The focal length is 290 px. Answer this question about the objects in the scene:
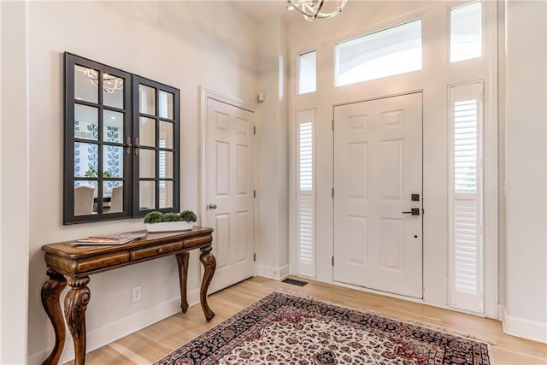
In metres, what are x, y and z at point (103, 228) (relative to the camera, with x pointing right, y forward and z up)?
(-1.29, 2.19, -0.35)

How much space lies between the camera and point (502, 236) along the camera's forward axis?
2506mm

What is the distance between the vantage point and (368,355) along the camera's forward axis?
2006 mm

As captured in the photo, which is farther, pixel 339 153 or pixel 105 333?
pixel 339 153

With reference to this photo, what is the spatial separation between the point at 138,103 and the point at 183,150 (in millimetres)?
602

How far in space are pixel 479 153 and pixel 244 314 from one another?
2.59m

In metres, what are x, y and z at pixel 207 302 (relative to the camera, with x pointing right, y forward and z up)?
(-0.64, 2.78, -1.16)

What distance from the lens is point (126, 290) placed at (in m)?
2.34

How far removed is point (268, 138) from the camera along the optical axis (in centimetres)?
372

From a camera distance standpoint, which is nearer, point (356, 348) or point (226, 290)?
point (356, 348)

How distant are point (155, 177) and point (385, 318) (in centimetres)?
238

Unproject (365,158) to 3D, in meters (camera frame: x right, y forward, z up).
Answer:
(1.04, 3.24, 0.27)

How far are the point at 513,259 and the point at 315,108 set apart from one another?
2445 mm

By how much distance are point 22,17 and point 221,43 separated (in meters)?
2.01

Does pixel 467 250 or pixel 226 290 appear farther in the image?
pixel 226 290

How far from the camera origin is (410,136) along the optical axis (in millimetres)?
2971

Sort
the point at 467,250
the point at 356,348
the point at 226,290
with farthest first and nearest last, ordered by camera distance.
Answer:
1. the point at 226,290
2. the point at 467,250
3. the point at 356,348

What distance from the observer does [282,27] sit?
12.2ft

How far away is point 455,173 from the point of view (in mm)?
2734

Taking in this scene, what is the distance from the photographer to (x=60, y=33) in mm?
1953

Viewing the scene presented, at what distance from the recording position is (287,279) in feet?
11.8

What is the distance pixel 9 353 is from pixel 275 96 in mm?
3265

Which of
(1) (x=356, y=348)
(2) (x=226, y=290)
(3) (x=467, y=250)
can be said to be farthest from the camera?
(2) (x=226, y=290)
